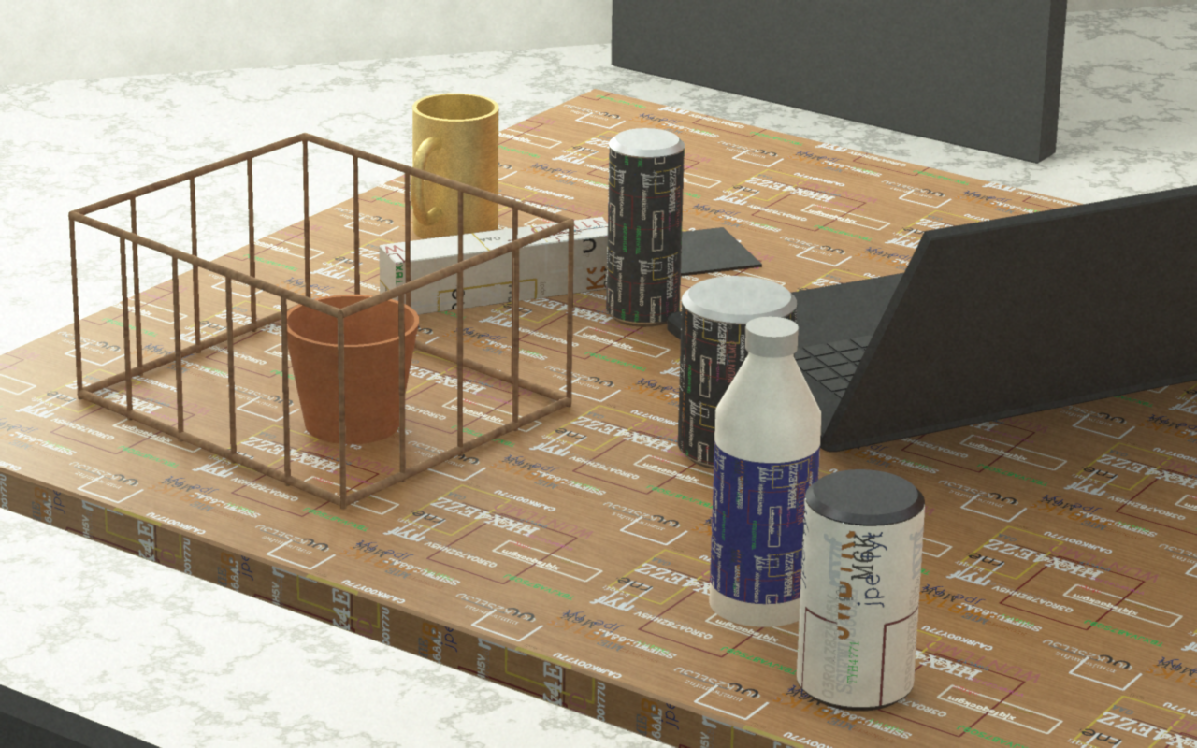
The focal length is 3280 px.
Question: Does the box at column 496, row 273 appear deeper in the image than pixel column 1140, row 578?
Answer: yes

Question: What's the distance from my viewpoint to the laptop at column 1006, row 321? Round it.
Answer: 2.1 meters

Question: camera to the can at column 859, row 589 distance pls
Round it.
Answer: 1.8 meters

